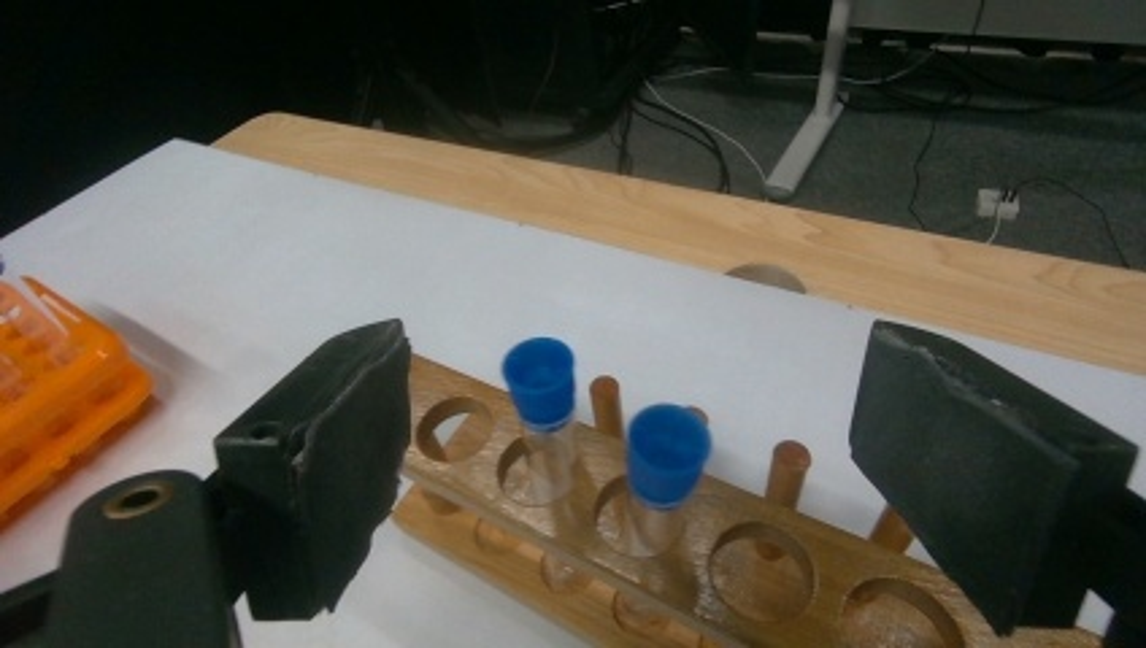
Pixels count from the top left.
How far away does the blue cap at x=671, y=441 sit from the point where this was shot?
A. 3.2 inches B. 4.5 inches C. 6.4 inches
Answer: B.
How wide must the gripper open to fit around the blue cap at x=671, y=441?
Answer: 0.6 inches.
